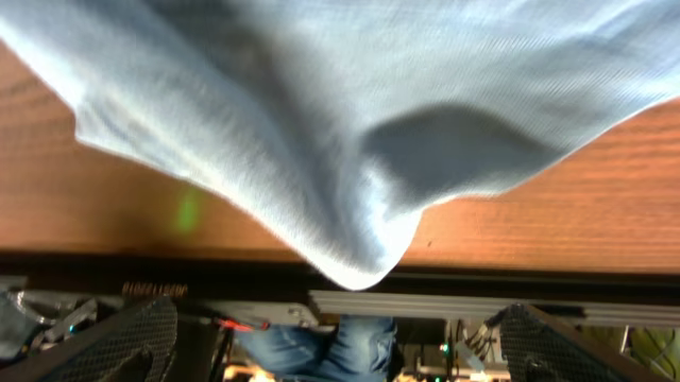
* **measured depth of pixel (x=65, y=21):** 8.0 centimetres.
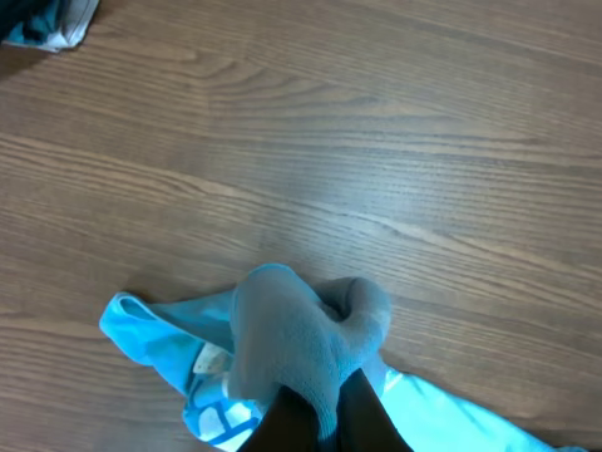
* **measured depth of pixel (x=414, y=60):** 41.3 centimetres.
